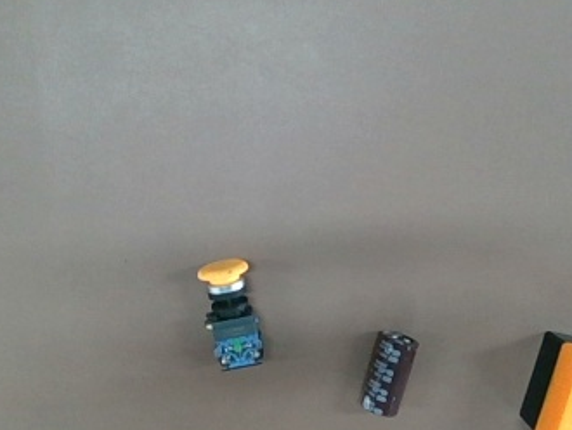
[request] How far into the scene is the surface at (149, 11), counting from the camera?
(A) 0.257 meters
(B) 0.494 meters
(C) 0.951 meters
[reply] (B) 0.494 meters
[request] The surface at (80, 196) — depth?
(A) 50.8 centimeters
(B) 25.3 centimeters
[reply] (A) 50.8 centimeters
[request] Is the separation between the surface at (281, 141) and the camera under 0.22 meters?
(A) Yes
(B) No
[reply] (B) No
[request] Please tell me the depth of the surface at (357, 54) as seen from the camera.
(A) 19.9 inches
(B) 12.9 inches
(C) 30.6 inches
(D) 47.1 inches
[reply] (A) 19.9 inches
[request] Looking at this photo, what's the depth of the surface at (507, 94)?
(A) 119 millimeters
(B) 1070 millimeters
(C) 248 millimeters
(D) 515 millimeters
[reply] (D) 515 millimeters
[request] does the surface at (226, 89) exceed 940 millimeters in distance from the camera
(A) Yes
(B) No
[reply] (B) No
